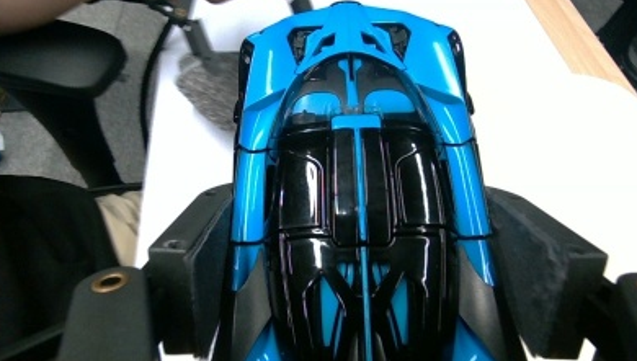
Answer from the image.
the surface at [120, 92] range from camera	1265 mm.
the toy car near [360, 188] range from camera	76 mm.
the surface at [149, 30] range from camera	1425 mm.
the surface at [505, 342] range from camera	71 mm.
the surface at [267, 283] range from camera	75 mm.
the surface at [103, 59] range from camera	392 mm.
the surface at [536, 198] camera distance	353 mm.
